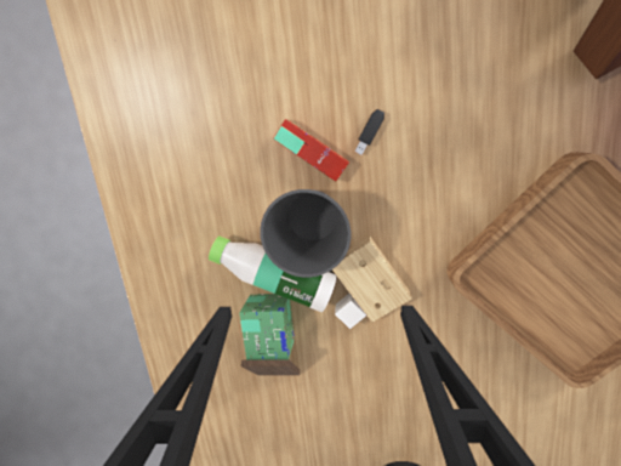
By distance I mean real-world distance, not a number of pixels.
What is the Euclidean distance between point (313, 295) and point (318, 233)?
7.1 cm
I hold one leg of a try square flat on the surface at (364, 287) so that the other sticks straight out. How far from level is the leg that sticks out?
90°
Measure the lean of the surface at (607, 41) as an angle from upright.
0°
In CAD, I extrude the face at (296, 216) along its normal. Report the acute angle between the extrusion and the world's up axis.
0°
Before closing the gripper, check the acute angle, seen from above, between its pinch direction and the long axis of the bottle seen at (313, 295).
22°
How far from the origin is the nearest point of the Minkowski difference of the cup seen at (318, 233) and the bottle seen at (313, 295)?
1.4 cm
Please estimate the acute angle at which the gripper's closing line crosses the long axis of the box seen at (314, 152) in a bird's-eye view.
34°
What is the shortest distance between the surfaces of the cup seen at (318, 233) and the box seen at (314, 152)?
1.6 cm
